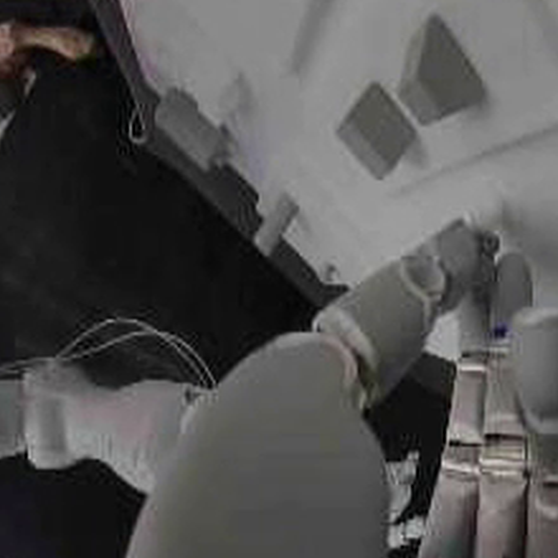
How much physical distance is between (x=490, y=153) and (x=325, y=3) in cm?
7.1

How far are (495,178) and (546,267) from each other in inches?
1.56

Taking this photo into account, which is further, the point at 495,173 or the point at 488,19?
the point at 495,173

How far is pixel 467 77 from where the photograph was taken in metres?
0.08

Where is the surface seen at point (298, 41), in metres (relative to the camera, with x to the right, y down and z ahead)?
(0.002, -0.073, 0.128)

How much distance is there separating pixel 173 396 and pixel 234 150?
9.21 inches

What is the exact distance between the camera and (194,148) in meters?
0.29

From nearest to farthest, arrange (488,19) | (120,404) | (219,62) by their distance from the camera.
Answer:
(488,19), (219,62), (120,404)

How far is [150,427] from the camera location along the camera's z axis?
39.2cm

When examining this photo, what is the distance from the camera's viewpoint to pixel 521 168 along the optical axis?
3.63 inches

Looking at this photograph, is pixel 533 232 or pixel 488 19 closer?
pixel 488 19

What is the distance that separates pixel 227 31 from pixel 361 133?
4.15 inches

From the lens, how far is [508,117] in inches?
2.99

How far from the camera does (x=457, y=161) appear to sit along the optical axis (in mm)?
104

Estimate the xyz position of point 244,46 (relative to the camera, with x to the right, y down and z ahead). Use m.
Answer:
(-0.022, -0.092, 0.167)

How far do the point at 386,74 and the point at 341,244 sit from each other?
15.8cm

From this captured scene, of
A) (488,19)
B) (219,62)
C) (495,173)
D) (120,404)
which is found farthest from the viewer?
(120,404)

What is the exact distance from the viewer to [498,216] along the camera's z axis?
106 millimetres

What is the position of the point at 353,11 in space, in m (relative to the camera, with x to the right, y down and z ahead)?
(0.019, -0.073, 0.107)

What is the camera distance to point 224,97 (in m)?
0.20

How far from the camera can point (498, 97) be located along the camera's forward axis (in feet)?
0.25

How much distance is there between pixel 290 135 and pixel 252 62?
47mm

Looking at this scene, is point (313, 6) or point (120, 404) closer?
point (313, 6)
